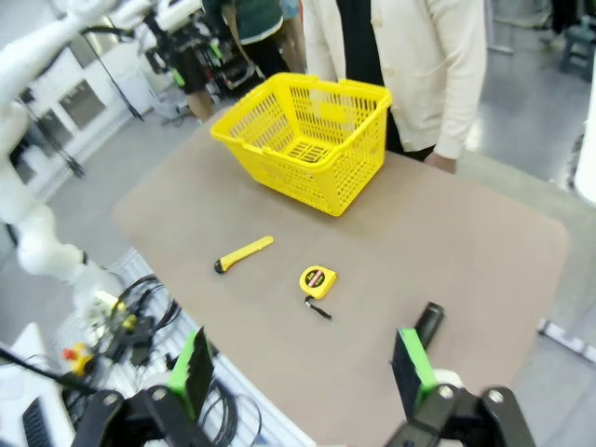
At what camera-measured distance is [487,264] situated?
549 mm

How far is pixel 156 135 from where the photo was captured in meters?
3.365

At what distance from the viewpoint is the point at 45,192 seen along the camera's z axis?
3539 millimetres

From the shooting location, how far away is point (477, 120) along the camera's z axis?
2.049m

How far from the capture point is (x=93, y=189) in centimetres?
318.2

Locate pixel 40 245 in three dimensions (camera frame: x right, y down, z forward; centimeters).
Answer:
(-66.4, 3.7, 69.3)

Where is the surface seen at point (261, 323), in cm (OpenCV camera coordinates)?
(-7.1, 17.6, 62.6)

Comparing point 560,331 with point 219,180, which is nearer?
point 219,180

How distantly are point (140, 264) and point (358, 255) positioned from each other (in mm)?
764

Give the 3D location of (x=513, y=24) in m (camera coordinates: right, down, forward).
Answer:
(2.465, -2.367, 2.790)

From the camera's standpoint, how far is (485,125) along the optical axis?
2.000 meters

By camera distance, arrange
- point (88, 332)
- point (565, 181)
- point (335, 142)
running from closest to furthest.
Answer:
point (335, 142) → point (88, 332) → point (565, 181)

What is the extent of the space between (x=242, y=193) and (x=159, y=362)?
1.656 ft

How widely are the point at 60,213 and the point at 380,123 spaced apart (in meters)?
3.858

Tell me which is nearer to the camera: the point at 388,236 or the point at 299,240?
the point at 388,236

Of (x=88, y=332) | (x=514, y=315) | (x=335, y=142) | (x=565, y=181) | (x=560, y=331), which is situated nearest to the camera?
(x=514, y=315)

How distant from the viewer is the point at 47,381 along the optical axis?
31.33 inches

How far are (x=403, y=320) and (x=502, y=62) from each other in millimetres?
2989

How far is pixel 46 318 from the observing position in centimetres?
224.5

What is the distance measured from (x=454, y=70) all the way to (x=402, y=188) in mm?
286

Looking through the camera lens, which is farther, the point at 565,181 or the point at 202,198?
the point at 565,181

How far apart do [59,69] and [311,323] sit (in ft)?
14.470

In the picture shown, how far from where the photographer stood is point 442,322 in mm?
520
